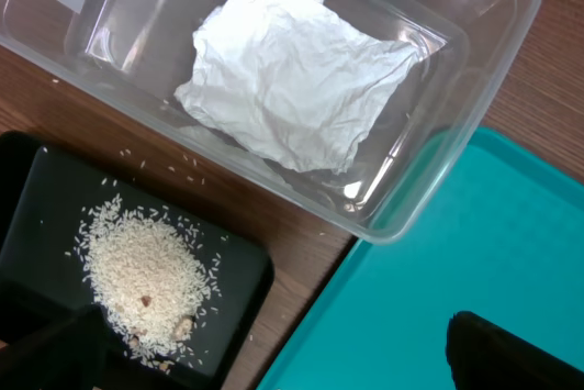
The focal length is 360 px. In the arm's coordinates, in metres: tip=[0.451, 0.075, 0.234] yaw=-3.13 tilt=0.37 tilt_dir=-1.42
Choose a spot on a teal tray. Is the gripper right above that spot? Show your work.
Teal tray: pixel (511, 253)
Going straight down, the gripper lands at: (292, 212)
Error right in the image: about 0.198 m
Error up in the image: about -0.034 m
Image right, in the arm's axes = (cos(yaw), sin(yaw)) = (cos(-3.13), sin(-3.13)) = (-1.000, -0.012)
Image up, in the arm's axes = (-sin(yaw), cos(yaw)) = (0.012, -1.000)
Move = error right * image right + error up * image up = 0.198 * (-1.000, -0.012) + (-0.034) * (0.012, -1.000) = (-0.198, 0.032) m
Target = tip + move = (0.451, 0.075) + (-0.198, 0.032) = (0.253, 0.107) m
Distance to move = sqrt((-0.198)^2 + 0.032^2) = 0.201 m
Lined up (within 0.02 m)? 0.201 >= 0.02, so no
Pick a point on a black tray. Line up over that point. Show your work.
Black tray: pixel (37, 187)
Going straight down, the gripper lands at: (292, 212)
Error right in the image: about -0.253 m
Error up in the image: about 0.021 m
Image right, in the arm's axes = (cos(yaw), sin(yaw)) = (cos(-3.13), sin(-3.13)) = (-1.000, -0.012)
Image up, in the arm's axes = (-sin(yaw), cos(yaw)) = (0.012, -1.000)
Move = error right * image right + error up * image up = -0.253 * (-1.000, -0.012) + 0.021 * (0.012, -1.000) = (0.253, -0.018) m
Target = tip + move = (0.451, 0.075) + (0.253, -0.018) = (0.704, 0.057) m
Distance to move = sqrt(0.253^2 + (-0.018)^2) = 0.254 m
Lined up before the move (within 0.02 m)? 0.254 >= 0.02, so no
